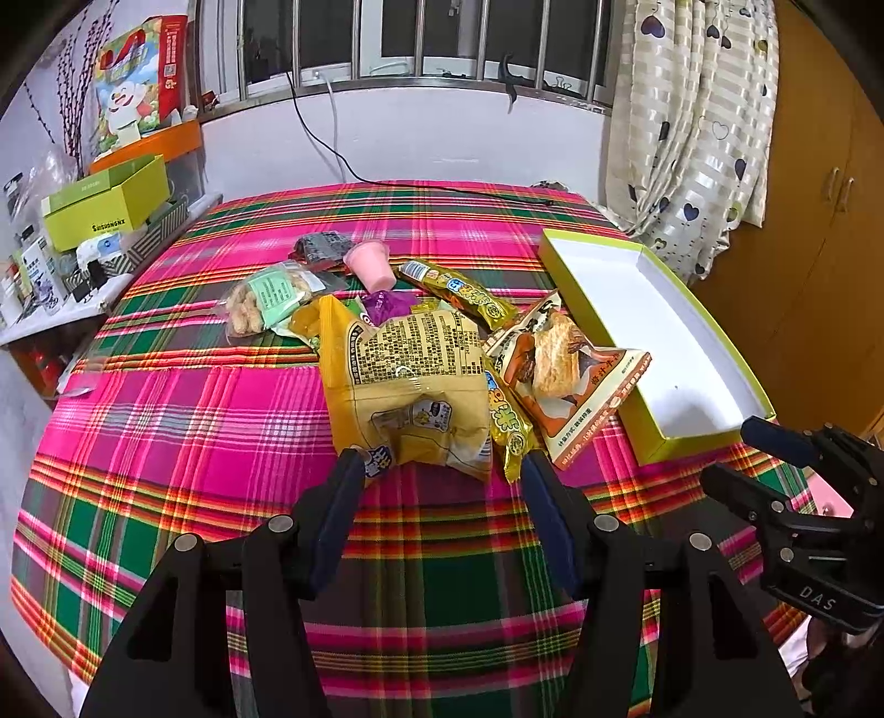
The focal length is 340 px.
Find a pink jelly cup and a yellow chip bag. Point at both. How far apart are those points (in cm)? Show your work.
Pink jelly cup: at (366, 260), depth: about 29.1 cm
Yellow chip bag: at (403, 385), depth: about 14.9 cm
Offset in the image plane: about 11.7 cm
Depth offset = 29.1 - 14.9 = 14.2 cm
Total distance = sqrt(offset in the image plane^2 + depth offset^2) = sqrt(11.7^2 + 14.2^2) = 18.4 cm
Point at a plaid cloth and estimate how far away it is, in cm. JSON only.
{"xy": [443, 614], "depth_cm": 13.5}
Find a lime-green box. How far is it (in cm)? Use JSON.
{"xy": [695, 395], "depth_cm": 23.3}
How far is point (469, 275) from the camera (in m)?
0.335
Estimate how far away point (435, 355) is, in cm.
15.5
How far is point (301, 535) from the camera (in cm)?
7.3
